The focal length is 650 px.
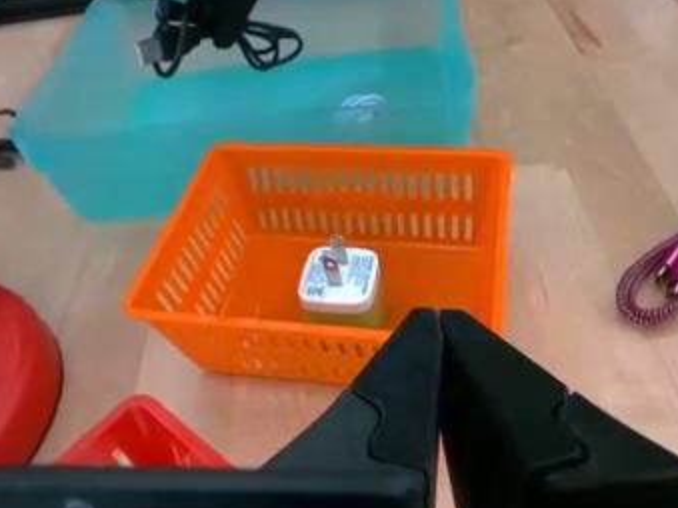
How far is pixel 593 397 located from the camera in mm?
268

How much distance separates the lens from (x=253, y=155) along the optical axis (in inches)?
13.06

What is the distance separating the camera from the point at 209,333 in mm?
263

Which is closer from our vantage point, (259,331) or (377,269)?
(259,331)

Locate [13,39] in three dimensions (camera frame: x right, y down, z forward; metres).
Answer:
(-0.294, -0.195, 0.595)

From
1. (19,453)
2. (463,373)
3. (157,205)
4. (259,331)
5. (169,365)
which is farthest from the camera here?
(157,205)

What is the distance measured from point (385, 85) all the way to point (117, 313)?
239 millimetres

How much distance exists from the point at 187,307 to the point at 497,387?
0.792ft

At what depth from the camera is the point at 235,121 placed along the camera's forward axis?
0.337 metres

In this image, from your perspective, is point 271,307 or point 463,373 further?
point 271,307

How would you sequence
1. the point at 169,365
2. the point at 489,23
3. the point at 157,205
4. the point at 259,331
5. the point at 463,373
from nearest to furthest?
the point at 463,373, the point at 259,331, the point at 169,365, the point at 157,205, the point at 489,23

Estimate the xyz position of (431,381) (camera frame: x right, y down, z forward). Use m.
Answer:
(0.011, 0.015, 0.078)

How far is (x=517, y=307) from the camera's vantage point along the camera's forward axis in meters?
0.306

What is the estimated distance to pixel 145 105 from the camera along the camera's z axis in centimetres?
48.2

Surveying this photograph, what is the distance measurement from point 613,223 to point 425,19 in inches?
8.68

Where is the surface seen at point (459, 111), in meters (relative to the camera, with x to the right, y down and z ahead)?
(0.062, -0.074, 0.329)

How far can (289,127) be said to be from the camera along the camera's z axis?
1.107 feet

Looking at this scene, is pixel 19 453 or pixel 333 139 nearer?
pixel 19 453

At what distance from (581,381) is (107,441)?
18.9 cm

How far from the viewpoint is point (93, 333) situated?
1.103ft

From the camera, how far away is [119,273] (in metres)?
0.364

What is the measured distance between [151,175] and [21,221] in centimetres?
10.3

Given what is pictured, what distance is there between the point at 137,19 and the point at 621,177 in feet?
1.171
